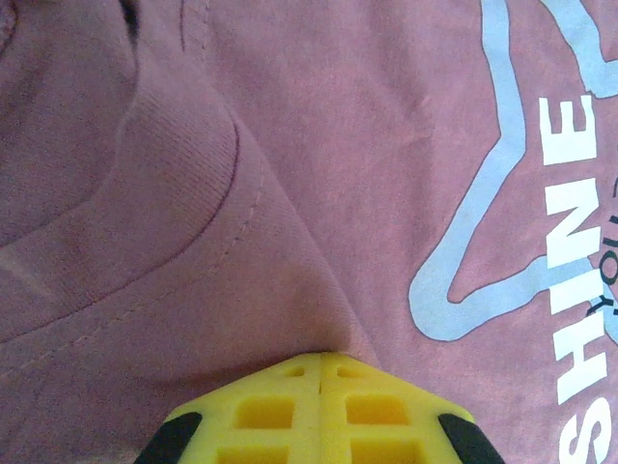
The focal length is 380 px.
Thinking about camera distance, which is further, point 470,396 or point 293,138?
point 470,396

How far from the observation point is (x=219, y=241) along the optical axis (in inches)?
3.12

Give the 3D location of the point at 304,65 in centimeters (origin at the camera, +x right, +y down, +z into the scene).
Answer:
(-0.2, -4.0, 9.0)

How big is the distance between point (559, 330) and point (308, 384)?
110 millimetres

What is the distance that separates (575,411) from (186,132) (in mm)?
167

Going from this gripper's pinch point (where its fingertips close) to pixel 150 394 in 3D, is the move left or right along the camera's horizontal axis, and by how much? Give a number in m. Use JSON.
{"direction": "left", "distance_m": 0.035}

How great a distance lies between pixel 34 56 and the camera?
2.64 inches

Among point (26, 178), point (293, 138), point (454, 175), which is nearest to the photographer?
point (26, 178)

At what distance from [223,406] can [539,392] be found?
0.392ft

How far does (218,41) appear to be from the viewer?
8.1cm

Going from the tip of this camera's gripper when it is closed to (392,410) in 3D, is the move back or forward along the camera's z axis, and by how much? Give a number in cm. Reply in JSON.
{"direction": "back", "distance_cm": 2.3}

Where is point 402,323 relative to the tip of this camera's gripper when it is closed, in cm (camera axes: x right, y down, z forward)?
(2.3, -1.0, 1.2)

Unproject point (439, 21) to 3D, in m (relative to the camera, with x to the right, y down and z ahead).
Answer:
(0.036, -0.060, 0.107)

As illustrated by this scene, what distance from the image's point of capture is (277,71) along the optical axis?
8.7 centimetres

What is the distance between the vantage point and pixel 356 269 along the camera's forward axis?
9.8cm

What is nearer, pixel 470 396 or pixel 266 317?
pixel 266 317

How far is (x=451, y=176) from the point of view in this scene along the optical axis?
111 millimetres

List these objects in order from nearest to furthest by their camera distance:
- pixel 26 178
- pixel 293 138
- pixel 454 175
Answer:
pixel 26 178 → pixel 293 138 → pixel 454 175

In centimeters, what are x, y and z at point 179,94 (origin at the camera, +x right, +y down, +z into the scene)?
(-2.7, -2.8, 7.6)

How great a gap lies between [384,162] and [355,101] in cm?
1.7

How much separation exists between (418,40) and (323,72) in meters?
0.032

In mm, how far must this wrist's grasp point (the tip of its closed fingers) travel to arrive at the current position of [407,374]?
29

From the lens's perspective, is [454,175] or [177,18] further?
[454,175]

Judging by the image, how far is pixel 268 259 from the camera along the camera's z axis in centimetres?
8.3

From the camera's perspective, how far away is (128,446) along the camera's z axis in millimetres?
76

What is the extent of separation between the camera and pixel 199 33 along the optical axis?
7.9 centimetres

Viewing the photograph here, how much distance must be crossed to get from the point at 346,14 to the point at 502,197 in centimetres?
7.3
